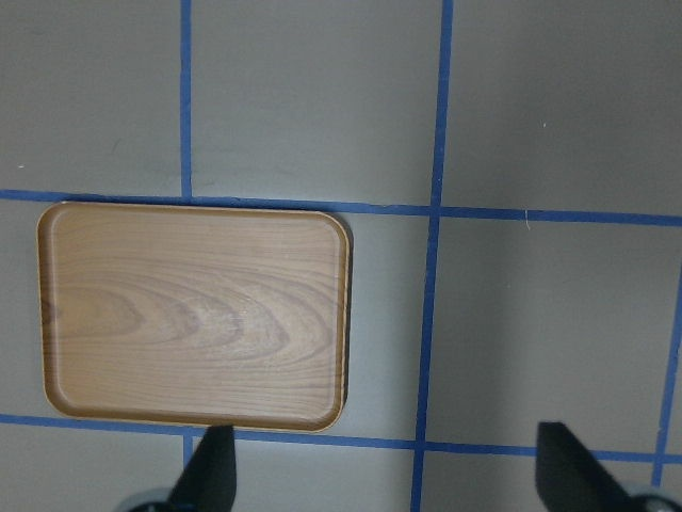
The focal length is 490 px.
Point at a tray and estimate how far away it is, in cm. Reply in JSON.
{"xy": [193, 315], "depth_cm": 50.1}
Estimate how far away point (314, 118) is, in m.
0.472
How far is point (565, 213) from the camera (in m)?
0.472
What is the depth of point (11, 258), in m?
0.504
